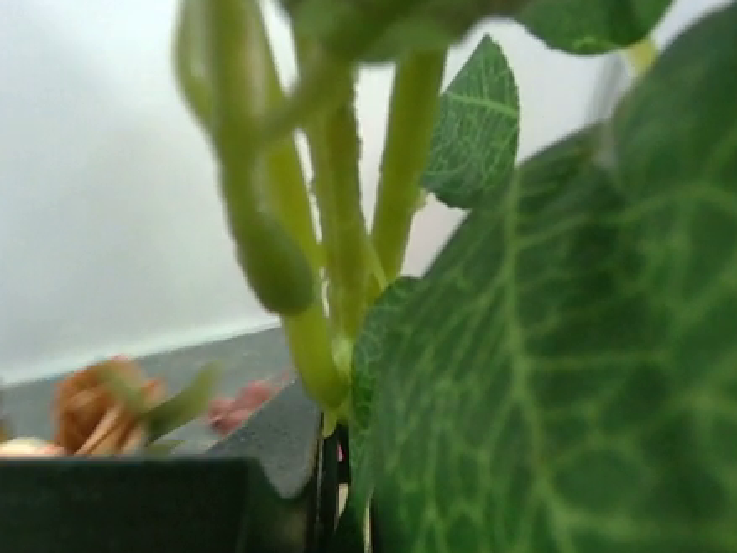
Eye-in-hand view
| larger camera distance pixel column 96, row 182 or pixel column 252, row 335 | Pixel column 252, row 335. |
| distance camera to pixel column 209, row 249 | 93 centimeters. |
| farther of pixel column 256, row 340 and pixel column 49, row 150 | Pixel column 256, row 340. |
